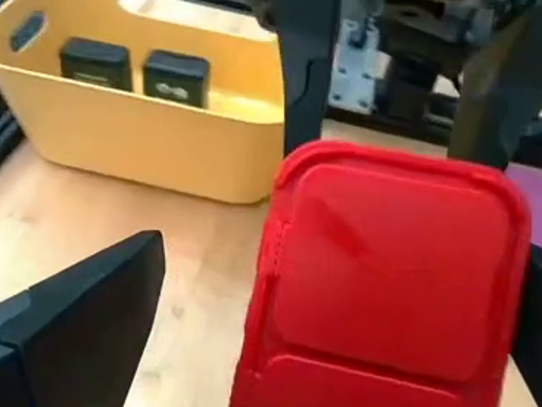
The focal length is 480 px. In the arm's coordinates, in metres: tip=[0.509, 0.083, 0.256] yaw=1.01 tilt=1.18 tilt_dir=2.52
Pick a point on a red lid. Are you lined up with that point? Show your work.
Red lid: at (392, 273)
Going straight down, the gripper lands at: (320, 258)
Gap right in the image ≈ 0.009 m
Gap up in the image ≈ -0.016 m
Image right, in the arm's axes = (cos(yaw), sin(yaw)) = (cos(1.01), sin(1.01)) = (0.532, 0.847)
Image up, in the arm's axes = (-sin(yaw), cos(yaw)) = (-0.847, 0.532)
Move = gap right · image right + gap up · image up = 0.009 · (0.532, 0.847) + (-0.016) · (-0.847, 0.532) = (0.018, -0.001) m
Target = tip + move = (0.509, 0.083) + (0.018, -0.001) = (0.527, 0.082) m
Length of the move = √(0.018² + (-0.001)²) = 0.018 m
Lined up (within 0.02 m)? 0.018 < 0.02, so yes
